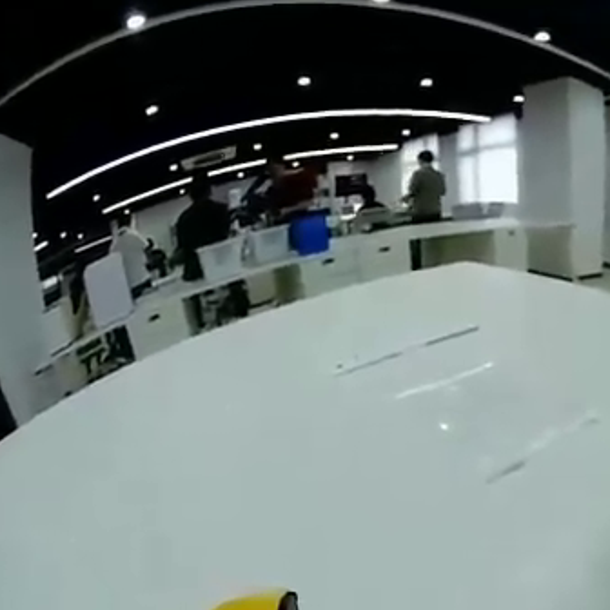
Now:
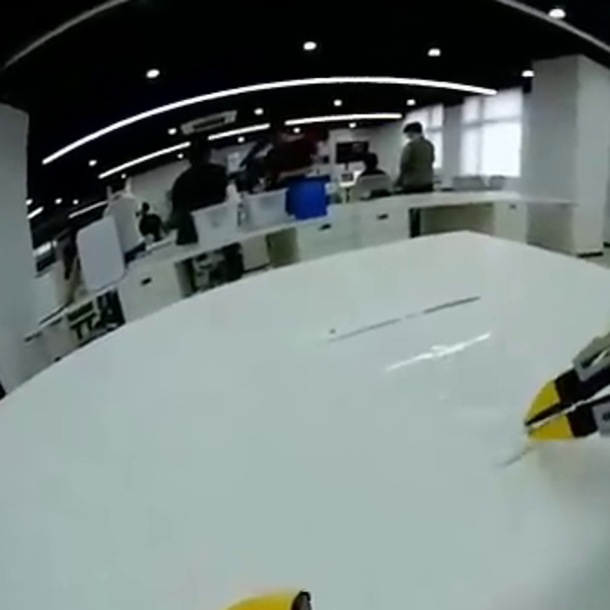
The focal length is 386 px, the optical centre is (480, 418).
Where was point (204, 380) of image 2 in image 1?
[218, 414]
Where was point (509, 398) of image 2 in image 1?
[511, 425]
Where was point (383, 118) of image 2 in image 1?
[380, 150]
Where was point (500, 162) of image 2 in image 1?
[497, 189]
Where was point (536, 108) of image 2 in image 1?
[529, 132]
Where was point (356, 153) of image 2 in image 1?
[355, 186]
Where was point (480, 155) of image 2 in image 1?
[477, 182]
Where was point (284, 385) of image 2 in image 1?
[296, 418]
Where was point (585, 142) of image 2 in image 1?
[579, 164]
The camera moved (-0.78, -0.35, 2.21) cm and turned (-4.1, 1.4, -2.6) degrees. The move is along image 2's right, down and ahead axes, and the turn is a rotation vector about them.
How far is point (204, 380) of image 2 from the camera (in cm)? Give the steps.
In image 1: (218, 414)
Lens distortion: too large to triangulate
Depth ≈ 44.5 cm
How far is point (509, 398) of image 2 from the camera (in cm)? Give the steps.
In image 1: (511, 425)
Lens distortion: small
Corrected for the turn = (511, 425) rotated by (4.1, -1.4, 2.6) degrees = (502, 399)
Shift in x = 502 - 509 = -7 px, too small to triangulate
Depth ≈ 41.5 cm
